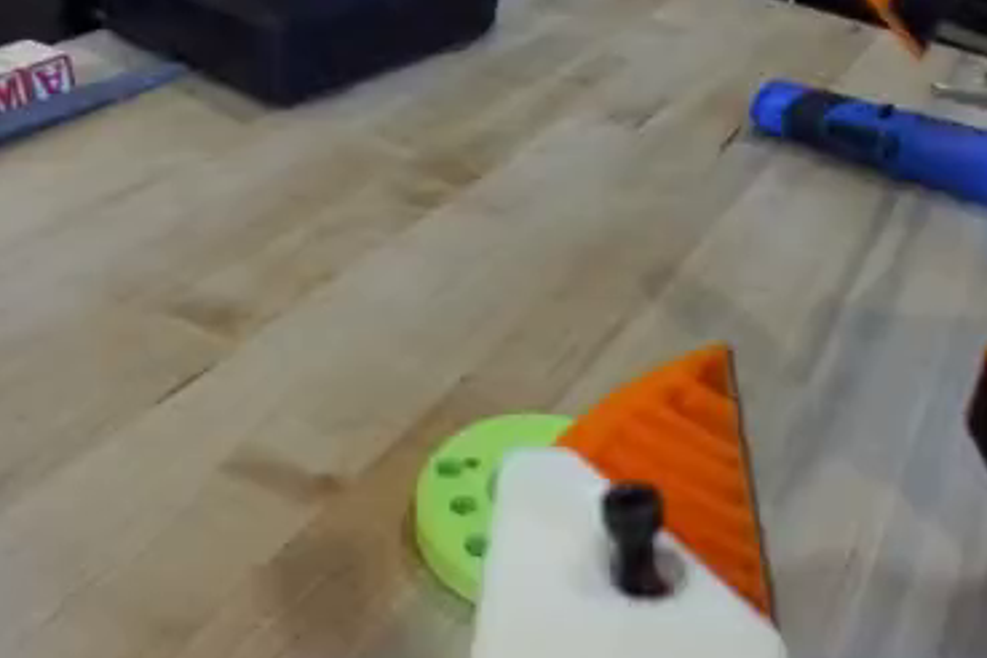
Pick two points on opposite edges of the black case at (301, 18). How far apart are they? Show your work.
Actual span ~ 26.5 cm
Edges: (108, 21), (493, 17)
Span in pixels = sqrt((493 - 108)**2 + (21 - 17)**2) = 385 px
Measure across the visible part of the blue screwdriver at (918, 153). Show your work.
Actual span ~ 4.4 cm
Edges: (911, 181), (928, 116)
Span in pixels = sqrt((928 - 911)**2 + (181 - 116)**2) = 67 px
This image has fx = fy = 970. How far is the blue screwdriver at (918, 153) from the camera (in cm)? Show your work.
Distance from the camera = focal length * actual span / span in pixels = 970 * 4.4 / 67 = 63.7 cm
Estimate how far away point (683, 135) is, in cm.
67.2
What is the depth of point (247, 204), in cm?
52.3
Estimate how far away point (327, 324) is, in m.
0.450
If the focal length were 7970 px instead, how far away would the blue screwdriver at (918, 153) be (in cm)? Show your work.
Distance from the camera = focal length * actual span / span in pixels = 7970 * 4.4 / 67 = 523.4 cm
